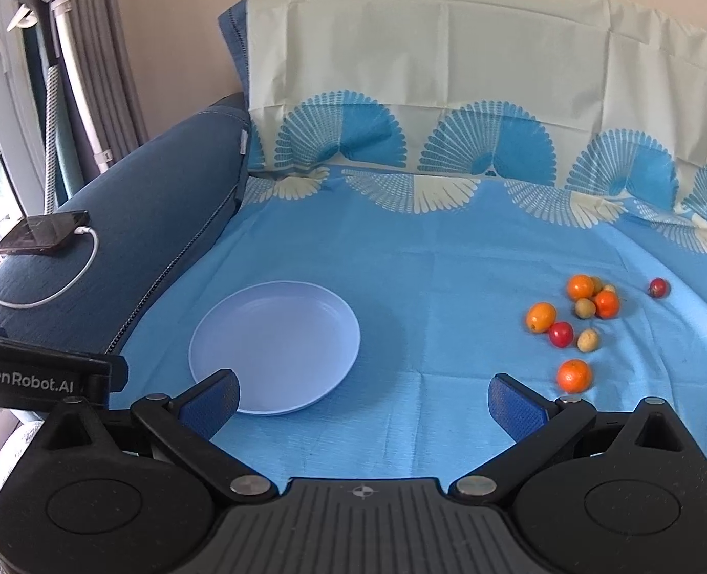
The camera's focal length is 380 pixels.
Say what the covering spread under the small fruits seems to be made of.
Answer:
Fabric
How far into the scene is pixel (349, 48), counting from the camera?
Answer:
61.2 cm
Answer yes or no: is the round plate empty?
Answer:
Yes, it is empty.
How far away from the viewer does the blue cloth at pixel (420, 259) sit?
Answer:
54.7 cm
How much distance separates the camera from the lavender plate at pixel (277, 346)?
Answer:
43.6 cm
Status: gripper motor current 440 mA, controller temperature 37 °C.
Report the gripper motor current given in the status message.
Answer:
The gripper motor current is 440 mA.
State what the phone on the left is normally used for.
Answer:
Calls, messages and apps
